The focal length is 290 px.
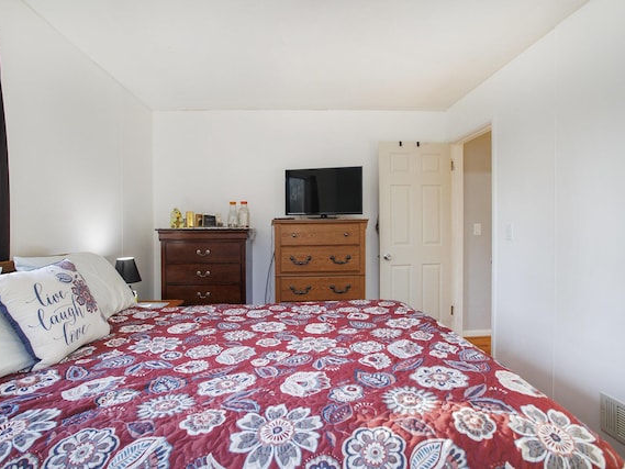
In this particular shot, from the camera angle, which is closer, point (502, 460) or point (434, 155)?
point (502, 460)

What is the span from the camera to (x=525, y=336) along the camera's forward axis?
2.04 m

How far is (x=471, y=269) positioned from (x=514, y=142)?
1456 millimetres

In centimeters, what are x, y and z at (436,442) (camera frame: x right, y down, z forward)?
(25, 42, 60)

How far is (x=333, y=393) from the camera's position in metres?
0.78

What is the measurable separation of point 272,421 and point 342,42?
2115mm

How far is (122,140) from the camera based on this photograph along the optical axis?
99.0 inches

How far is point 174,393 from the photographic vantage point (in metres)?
0.79

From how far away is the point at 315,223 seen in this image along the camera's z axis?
256 cm

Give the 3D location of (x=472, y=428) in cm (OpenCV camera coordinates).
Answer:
(35, 42, 64)

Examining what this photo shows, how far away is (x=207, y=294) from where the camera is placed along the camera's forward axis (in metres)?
2.49

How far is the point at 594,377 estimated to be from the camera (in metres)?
1.54

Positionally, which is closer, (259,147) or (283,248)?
(283,248)

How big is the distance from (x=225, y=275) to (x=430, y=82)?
7.81ft

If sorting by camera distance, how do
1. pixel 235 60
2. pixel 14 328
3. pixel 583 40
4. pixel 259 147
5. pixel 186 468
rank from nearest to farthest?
pixel 186 468, pixel 14 328, pixel 583 40, pixel 235 60, pixel 259 147

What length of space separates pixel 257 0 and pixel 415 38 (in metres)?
1.01

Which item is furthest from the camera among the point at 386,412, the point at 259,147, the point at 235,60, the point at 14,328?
the point at 259,147

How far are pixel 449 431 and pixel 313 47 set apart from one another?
7.12 feet

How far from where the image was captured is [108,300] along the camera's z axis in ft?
5.04

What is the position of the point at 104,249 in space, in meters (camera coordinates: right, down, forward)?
(-1.63, 0.12, 2.28)

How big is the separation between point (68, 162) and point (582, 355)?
3289mm

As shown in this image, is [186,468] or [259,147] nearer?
[186,468]

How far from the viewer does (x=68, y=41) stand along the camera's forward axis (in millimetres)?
1917
